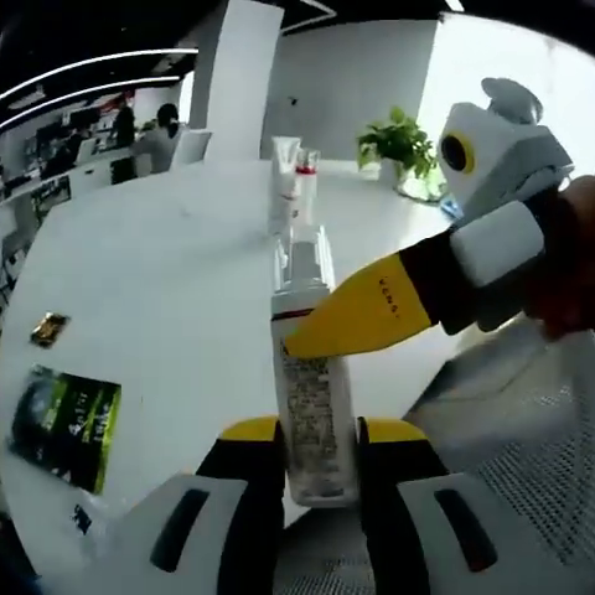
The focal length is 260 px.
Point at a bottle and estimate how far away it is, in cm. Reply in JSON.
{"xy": [312, 387], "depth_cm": 9.1}
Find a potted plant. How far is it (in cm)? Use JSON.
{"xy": [396, 143], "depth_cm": 95.6}
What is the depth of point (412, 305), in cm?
7.5
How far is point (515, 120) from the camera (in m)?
0.081
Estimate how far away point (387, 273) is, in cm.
7.7
